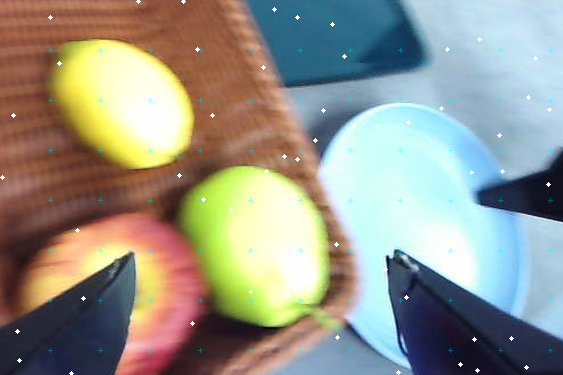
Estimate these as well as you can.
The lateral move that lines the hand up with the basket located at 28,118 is thirteen centimetres to the left.
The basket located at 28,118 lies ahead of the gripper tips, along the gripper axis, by seventeen centimetres.
